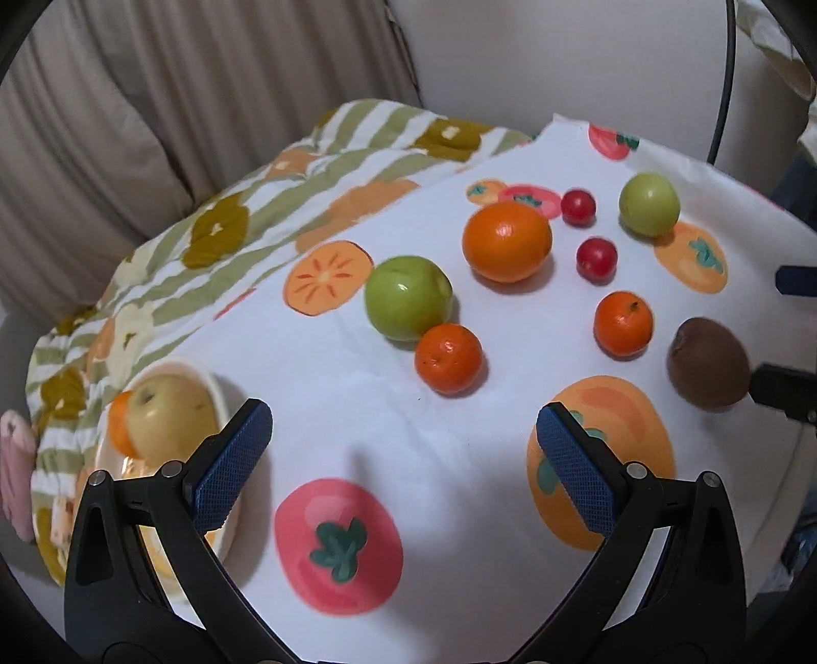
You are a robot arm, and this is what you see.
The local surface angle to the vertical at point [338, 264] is 89°.
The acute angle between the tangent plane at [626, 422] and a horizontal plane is 0°.
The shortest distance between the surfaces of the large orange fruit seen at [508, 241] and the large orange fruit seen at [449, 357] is 4.5 centimeters.
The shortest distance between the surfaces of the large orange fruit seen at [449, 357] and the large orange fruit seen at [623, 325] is 6.9 centimeters.
